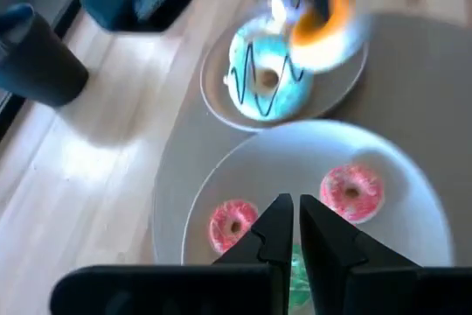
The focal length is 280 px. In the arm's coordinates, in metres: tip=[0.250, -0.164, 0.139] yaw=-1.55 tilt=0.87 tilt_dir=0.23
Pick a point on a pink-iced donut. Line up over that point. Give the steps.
Pink-iced donut: at (352, 189)
Where the gripper would land: (327, 264)
Error right in the picture ~ 0.026 m
Error up in the picture ~ 0.051 m
Picture right, in the arm's axes = (cos(yaw), sin(yaw)) = (cos(-1.55), sin(-1.55)) = (0.021, -1.000)
Picture up, in the arm's axes = (-sin(yaw), cos(yaw)) = (1.000, 0.021)
Move = error right * picture right + error up * picture up = 0.026 * (0.021, -1.000) + 0.051 * (1.000, 0.021) = (0.052, -0.025) m
Target = tip + move = (0.250, -0.164) + (0.052, -0.025) = (0.302, -0.189) m
Length of the move = sqrt(0.052**2 + (-0.025)**2) = 0.058 m
Lined up before moving (within 0.02 m)? 0.058 >= 0.02, so no
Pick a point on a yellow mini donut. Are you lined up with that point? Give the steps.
Yellow mini donut: at (325, 43)
Where the gripper would land: (327, 264)
Error right in the picture ~ 0.018 m
Error up in the picture ~ 0.080 m
Picture right, in the arm's axes = (cos(yaw), sin(yaw)) = (cos(-1.55), sin(-1.55)) = (0.021, -1.000)
Picture up, in the arm's axes = (-sin(yaw), cos(yaw)) = (1.000, 0.021)
Move = error right * picture right + error up * picture up = 0.018 * (0.021, -1.000) + 0.080 * (1.000, 0.021) = (0.080, -0.016) m
Target = tip + move = (0.250, -0.164) + (0.080, -0.016) = (0.330, -0.180) m
Length of the move = sqrt(0.080**2 + (-0.016)**2) = 0.082 m
Lined up (within 0.02 m)? 0.082 >= 0.02, so no
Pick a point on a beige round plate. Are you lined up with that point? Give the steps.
Beige round plate: at (333, 83)
Where the gripper would land: (327, 264)
Error right in the picture ~ 0.023 m
Error up in the picture ~ 0.174 m
Picture right, in the arm's axes = (cos(yaw), sin(yaw)) = (cos(-1.55), sin(-1.55)) = (0.021, -1.000)
Picture up, in the arm's axes = (-sin(yaw), cos(yaw)) = (1.000, 0.021)
Move = error right * picture right + error up * picture up = 0.023 * (0.021, -1.000) + 0.174 * (1.000, 0.021) = (0.174, -0.019) m
Target = tip + move = (0.250, -0.164) + (0.174, -0.019) = (0.424, -0.183) m
Length of the move = sqrt(0.174**2 + (-0.019)**2) = 0.175 m
Lined up (within 0.02 m)? 0.175 >= 0.02, so no
